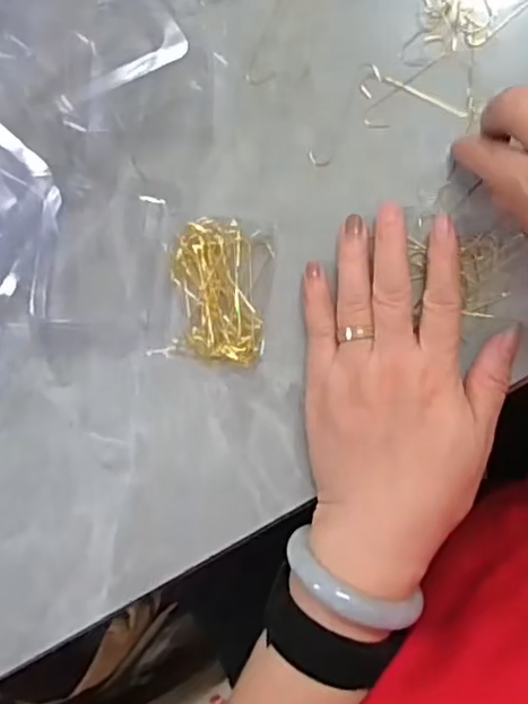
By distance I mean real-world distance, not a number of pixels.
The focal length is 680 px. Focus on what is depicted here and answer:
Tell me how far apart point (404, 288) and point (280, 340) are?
0.073m

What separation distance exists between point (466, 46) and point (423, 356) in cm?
16.8

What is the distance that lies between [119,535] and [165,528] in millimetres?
24

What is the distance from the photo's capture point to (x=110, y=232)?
1.238 ft

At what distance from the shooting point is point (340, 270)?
337 mm

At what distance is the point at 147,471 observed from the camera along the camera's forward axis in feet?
1.229

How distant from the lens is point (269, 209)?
0.355 m

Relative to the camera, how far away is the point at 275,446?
0.356 meters

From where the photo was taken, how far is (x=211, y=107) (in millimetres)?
368

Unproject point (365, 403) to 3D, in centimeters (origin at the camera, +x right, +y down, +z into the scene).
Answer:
(4.9, 2.2, 31.7)

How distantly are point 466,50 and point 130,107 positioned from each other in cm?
18.6

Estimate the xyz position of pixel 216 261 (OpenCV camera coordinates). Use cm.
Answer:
(-2.2, -4.9, 35.2)

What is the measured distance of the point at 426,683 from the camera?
291 millimetres

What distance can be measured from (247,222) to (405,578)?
0.189 m

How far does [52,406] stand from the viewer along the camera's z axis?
1.261ft

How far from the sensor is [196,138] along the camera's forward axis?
36.9cm

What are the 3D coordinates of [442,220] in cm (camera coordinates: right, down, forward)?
(9.1, -6.8, 32.6)
